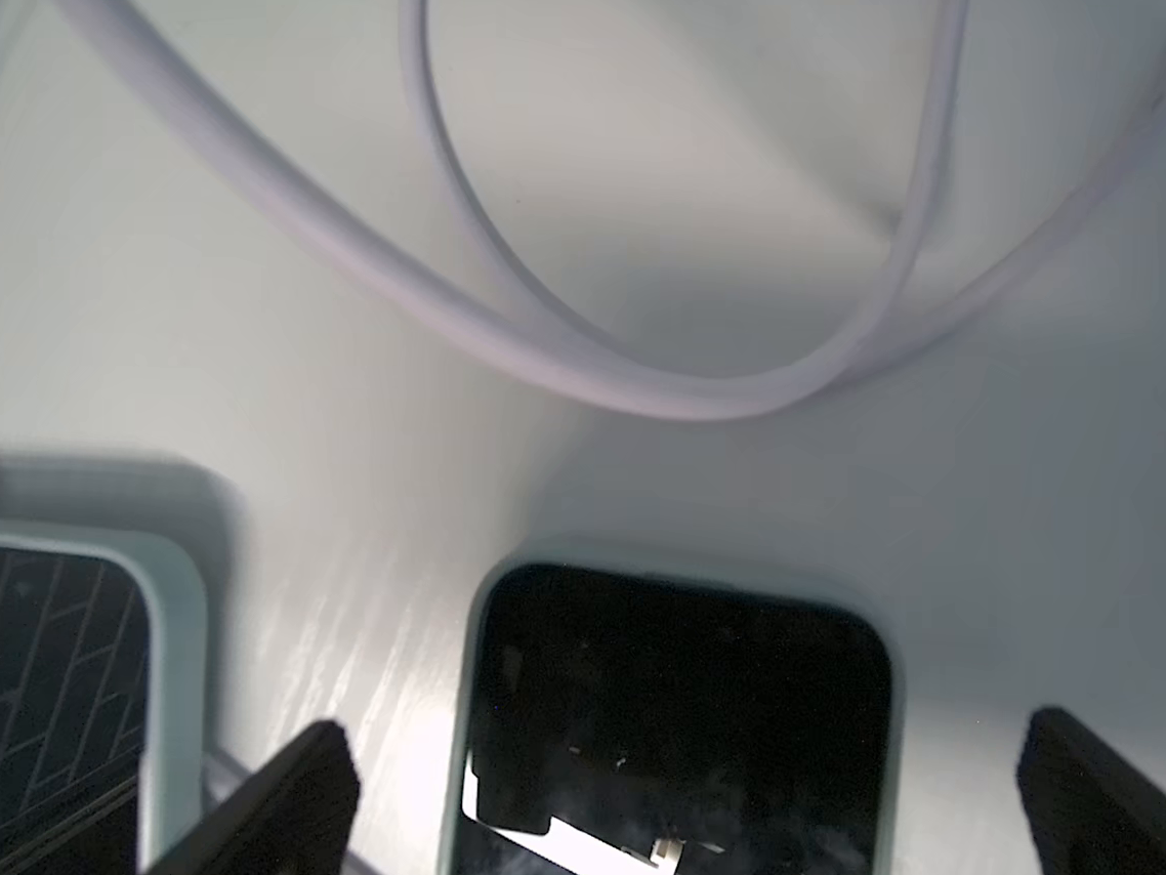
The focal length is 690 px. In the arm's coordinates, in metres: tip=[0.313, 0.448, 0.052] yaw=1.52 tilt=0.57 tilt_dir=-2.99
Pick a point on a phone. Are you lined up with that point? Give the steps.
Phone: pixel (670, 796)
Going straight down, the gripper lands at: (691, 669)
Offset right in the image ≈ -0.004 m
Offset up in the image ≈ -0.020 m
Image right, in the arm's axes = (cos(yaw), sin(yaw)) = (cos(1.52), sin(1.52)) = (0.051, 0.999)
Image up, in the arm's axes = (-sin(yaw), cos(yaw)) = (-0.999, 0.051)
Move = offset right × image right + offset up × image up = -0.004 × (0.051, 0.999) + (-0.020) × (-0.999, 0.051) = (0.020, -0.005) m
Target = tip + move = (0.313, 0.448) + (0.020, -0.005) = (0.333, 0.443) m
Length of the move = √(0.020² + (-0.005)²) = 0.021 m
Lined up (within 0.02 m)? 0.021 ≥ 0.02, so no
